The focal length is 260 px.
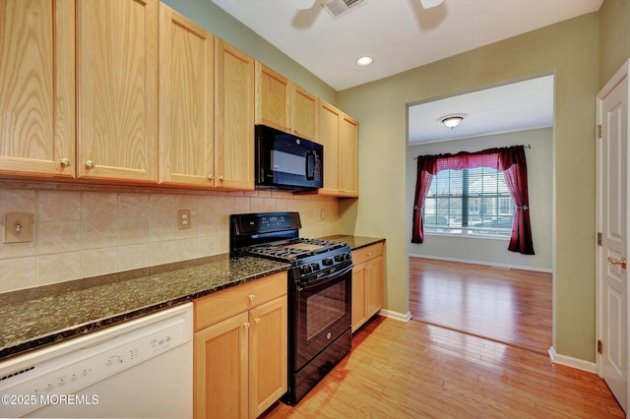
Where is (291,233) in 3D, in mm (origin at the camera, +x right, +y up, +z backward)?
(-225, -234, -2529)

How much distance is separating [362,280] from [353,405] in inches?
42.3

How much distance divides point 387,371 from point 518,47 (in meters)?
2.93

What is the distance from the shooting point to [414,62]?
8.79 feet

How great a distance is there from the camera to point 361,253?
2.53m

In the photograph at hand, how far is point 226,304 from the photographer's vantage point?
1.28 m

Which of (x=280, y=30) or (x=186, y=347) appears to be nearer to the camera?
(x=186, y=347)

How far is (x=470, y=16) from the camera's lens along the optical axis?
2.01 metres

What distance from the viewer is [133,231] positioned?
4.87ft

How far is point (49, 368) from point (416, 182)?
6.37m

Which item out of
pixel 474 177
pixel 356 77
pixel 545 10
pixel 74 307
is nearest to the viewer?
pixel 74 307

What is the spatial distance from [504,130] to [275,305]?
567 centimetres

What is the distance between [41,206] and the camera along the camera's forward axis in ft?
3.92

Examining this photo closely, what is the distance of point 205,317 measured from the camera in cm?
119

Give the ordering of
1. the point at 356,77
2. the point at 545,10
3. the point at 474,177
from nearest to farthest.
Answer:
the point at 545,10, the point at 356,77, the point at 474,177

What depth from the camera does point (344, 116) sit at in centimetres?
289

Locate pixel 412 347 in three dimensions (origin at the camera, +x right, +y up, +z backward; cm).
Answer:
(88, -124, -234)

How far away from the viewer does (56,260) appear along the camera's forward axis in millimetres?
1229

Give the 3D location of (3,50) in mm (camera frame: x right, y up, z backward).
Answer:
(-1099, 561, -918)

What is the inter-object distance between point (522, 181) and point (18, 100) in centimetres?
643

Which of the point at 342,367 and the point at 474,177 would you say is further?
the point at 474,177

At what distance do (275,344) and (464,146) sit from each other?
580cm

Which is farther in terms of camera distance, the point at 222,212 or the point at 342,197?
the point at 342,197
